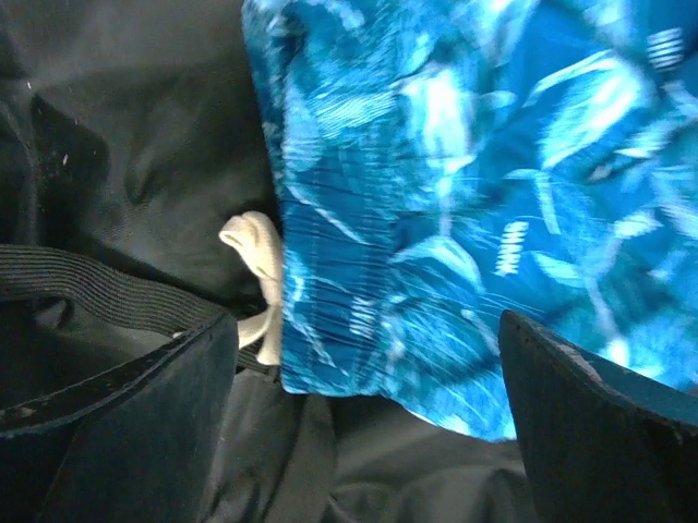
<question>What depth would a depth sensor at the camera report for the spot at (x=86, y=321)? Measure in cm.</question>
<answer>Approx. 19.5 centimeters</answer>
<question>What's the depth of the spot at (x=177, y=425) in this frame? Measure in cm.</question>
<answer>Approx. 10.4 centimeters</answer>
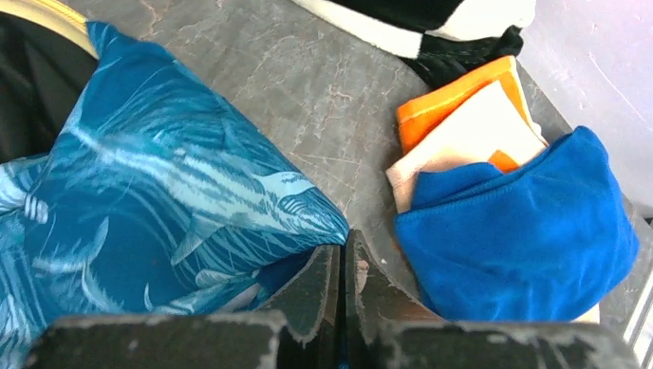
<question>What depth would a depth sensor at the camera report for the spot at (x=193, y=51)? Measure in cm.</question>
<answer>Approx. 32.4 centimeters</answer>
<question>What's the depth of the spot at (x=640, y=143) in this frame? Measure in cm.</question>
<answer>Approx. 45.5 centimeters</answer>
